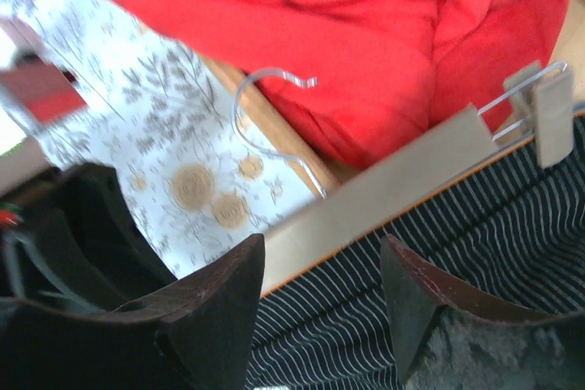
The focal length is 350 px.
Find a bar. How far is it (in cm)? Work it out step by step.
Pixel: (382, 195)
Opposite edges: (354, 177), (382, 224)
Size in pixels = √((382 - 354)² + (224 - 177)²) = 55 px
True size ≈ 2.9 cm
Depth = focal length · true size / size in pixels = 350 · 2.9 / 55 = 18.5 cm
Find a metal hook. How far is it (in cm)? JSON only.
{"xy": [237, 95], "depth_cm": 23.7}
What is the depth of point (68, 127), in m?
0.328
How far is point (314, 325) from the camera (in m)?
0.197
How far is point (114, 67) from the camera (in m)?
0.323
